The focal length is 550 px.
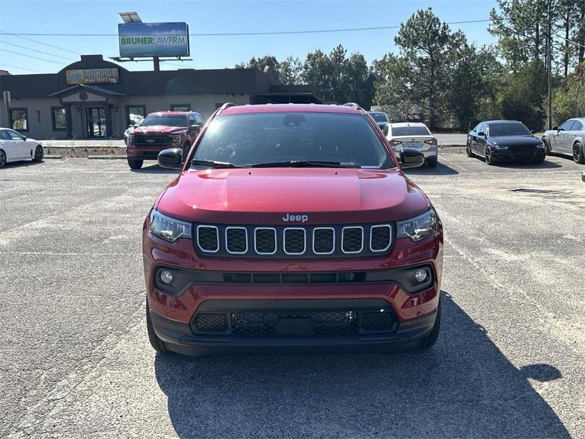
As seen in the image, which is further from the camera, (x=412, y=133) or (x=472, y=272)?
(x=412, y=133)

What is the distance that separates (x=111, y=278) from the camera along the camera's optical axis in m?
5.90

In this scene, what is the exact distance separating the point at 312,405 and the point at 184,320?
91cm

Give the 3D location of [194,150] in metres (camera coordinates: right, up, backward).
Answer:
(-0.83, 0.59, -4.68)

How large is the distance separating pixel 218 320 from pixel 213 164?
61.9 inches

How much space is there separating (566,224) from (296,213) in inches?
279

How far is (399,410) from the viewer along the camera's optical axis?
3.21 m

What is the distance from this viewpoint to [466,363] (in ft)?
12.4

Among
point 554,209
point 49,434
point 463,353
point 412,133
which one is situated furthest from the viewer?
point 412,133

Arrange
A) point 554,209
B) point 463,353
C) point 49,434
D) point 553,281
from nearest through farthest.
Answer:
point 49,434
point 463,353
point 553,281
point 554,209

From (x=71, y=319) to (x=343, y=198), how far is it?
267 cm

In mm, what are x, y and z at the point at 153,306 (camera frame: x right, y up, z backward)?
(-844, -530, -3367)

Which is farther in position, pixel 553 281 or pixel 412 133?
pixel 412 133

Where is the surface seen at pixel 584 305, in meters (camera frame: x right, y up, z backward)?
(2.64, -0.78, -5.00)

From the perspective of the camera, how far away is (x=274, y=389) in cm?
348

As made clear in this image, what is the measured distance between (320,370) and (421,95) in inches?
2116

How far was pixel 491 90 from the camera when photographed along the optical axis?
5259cm

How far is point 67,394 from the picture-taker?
338 cm

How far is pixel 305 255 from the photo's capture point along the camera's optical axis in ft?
10.4

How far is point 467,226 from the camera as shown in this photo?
877 cm

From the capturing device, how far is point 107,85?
41781 millimetres

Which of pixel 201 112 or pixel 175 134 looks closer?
pixel 175 134

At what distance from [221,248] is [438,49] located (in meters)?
54.3
